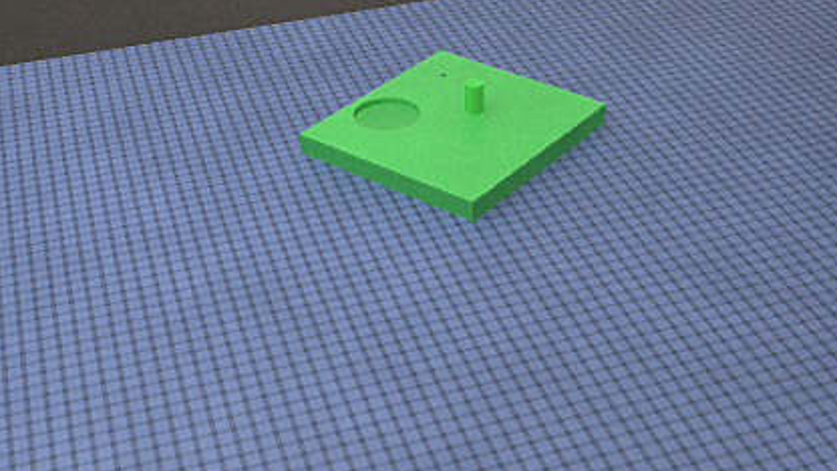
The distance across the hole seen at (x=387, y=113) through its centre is 4.7 cm.
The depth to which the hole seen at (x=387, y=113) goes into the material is 0.5 cm.
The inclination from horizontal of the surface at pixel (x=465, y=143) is 0 deg.
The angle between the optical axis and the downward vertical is 56 deg.
